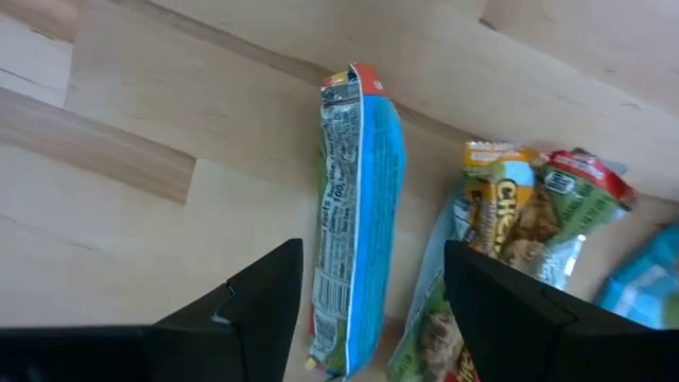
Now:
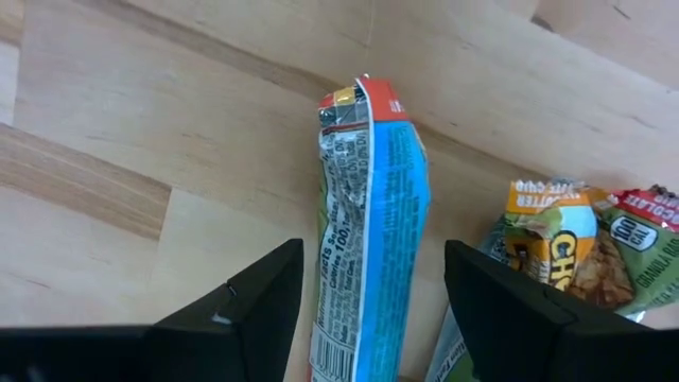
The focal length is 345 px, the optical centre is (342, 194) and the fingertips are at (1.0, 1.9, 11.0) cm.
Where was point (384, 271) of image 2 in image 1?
[373, 212]
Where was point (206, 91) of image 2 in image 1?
[225, 77]
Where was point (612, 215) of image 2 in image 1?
[545, 171]
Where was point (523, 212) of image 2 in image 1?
[475, 165]
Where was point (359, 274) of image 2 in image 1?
[353, 218]
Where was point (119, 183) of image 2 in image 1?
[152, 155]
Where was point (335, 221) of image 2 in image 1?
[333, 178]
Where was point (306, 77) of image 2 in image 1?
[304, 65]
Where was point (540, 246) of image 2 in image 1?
[488, 189]
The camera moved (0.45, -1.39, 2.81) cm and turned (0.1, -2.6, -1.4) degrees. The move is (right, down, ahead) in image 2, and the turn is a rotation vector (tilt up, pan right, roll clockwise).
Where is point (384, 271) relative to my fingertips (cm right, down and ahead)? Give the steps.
Same point in image 1: (373, 212)
Lens distortion: small
Corrected for the turn = (373, 212) rotated by (-0.1, 2.6, 1.4) degrees = (388, 214)
Parallax in y = 214 - 271 = -57 px
Pixels from centre = 214 - 194 = 20 px
Depth = (focal length · move down - pixels from centre · move ahead) / parallax = (345 · (-1.39) - 20 · 2.81) / (-57) = (-479.55 - 56.2) / (-57) = -535.75 / (-57) = 9.4 cm
Right of the camera = (x - centre x) · depth / focal length = (384 - 342) · 9.4 / 345 = 1.1 cm
Down from the camera = (y - centre y) · depth / focal length = (271 - 194) · 9.4 / 345 = 2.1 cm
From the fingertips = (right, down, depth) - fingertips = (1.1, 2.1, 9.4) - (1.0, 1.9, 11.0) = (0.1, 0.2, -1.6) cm
Between the fingers? yes
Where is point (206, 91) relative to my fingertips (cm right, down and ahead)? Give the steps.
Same point in image 1: (225, 77)
Lens distortion: small
Corrected for the turn = (225, 77) rotated by (-0.1, 2.6, 1.4) degrees = (245, 77)
Parallax in x = 245 - 206 = 39 px
Pixels from centre = 245 - 342 = -97 px
Depth = (focal length · move right - pixels from centre · move ahead) / parallax = (345 · 0.45 - (-97) · 2.81) / 39 = (155.25 - (-272.57)) / 39 = 427.82 / 39 = 11.0 cm
Right of the camera = (x - centre x) · depth / focal length = (206 - 342) · 11.0 / 345 = -4.3 cm
Down from the camera = (y - centre y) · depth / focal length = (91 - 194) · 11.0 / 345 = -3.3 cm
From the fingertips = (right, down, depth) - fingertips = (-4.3, -3.3, 11.0) - (1.0, 1.9, 11.0) = (-5.3, -5.2, 0.0) cm
Between the fingers? no
